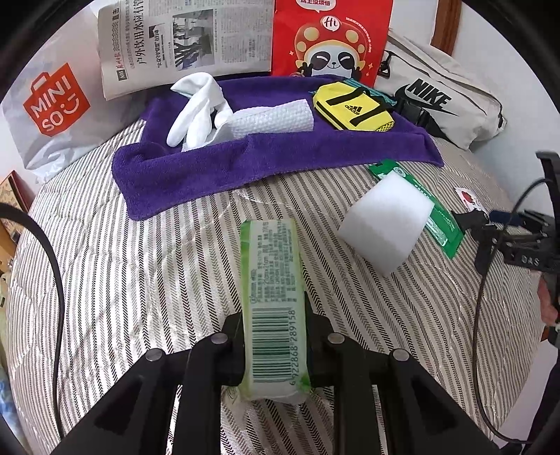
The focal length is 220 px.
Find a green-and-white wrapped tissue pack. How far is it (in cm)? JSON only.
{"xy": [275, 301], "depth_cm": 8.6}
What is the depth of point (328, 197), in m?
0.178
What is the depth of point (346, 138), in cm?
17.8
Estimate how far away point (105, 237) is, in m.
0.143
